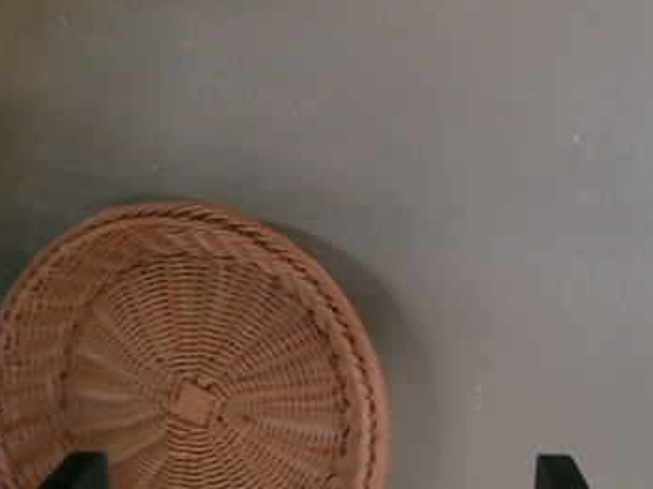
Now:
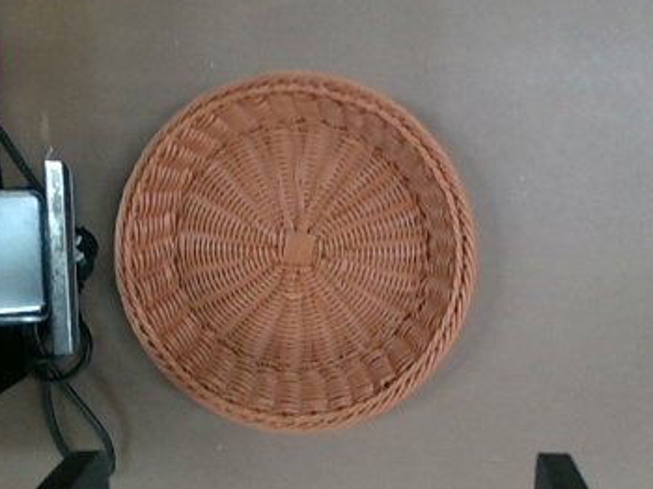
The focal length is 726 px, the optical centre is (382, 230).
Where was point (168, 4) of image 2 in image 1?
[123, 88]
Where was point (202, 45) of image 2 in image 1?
[148, 142]
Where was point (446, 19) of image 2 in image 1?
[430, 177]
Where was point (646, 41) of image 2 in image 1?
out of view
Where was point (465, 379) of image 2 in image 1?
out of view
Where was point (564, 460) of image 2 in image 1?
on the gripper
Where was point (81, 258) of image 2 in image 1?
out of view
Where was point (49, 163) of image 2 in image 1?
out of view
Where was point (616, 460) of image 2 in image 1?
out of view
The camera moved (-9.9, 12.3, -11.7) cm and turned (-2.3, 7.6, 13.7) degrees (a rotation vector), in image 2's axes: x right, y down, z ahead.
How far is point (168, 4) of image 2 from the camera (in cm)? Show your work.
Same point in image 1: (123, 88)
Lens distortion: small
Without the rotation = (123, 88) rotated by (2.3, -7.6, -13.7) degrees = (-26, 130)
Disparity in x = -26 − 168 = -194 px
Pixels from centre = -26 − 382 = -408 px
Depth = (focal length × move right − pixels from centre × move ahead) ÷ disparity = (726 × (-9.9) − (-408) × (-11.7)) ÷ (-194) = (-7187.4 − 4773.6) ÷ (-194) = -11961 ÷ (-194) = 61.7 cm
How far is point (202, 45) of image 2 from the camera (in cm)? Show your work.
Same point in image 1: (148, 142)
Lens distortion: small
Without the rotation = (148, 142) rotated by (2.3, -7.6, -13.7) degrees = (17, 180)
Disparity in x = 17 − 202 = -185 px
Pixels from centre = 17 − 382 = -365 px
Depth = (focal length × move right − pixels from centre × move ahead) ÷ disparity = (726 × (-9.9) − (-365) × (-11.7)) ÷ (-185) = (-7187.4 − 4270.5) ÷ (-185) = -11457.9 ÷ (-185) = 61.9 cm
